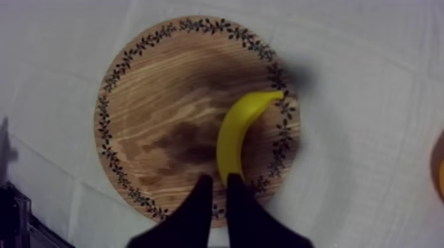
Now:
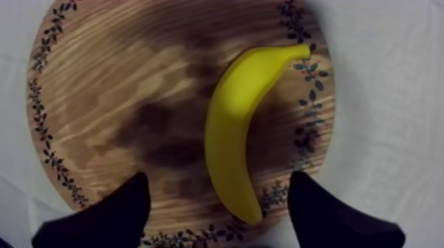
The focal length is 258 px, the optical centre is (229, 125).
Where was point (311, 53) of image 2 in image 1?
[285, 96]
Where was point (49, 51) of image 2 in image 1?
[118, 78]
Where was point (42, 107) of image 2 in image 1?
[107, 115]
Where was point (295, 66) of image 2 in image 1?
[274, 103]
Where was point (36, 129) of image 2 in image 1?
[99, 130]
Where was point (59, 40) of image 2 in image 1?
[127, 73]
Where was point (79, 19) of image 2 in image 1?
[143, 61]
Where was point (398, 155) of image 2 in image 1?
[349, 167]
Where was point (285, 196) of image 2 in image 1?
[265, 187]
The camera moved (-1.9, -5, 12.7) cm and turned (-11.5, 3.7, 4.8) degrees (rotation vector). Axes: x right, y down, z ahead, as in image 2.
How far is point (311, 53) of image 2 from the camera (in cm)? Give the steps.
In image 1: (285, 96)
Lens distortion: too large to triangulate
Depth ~ 19.0 cm
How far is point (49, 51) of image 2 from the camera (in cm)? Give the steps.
In image 1: (118, 78)
Lens distortion: too large to triangulate
Depth ~ 20.5 cm
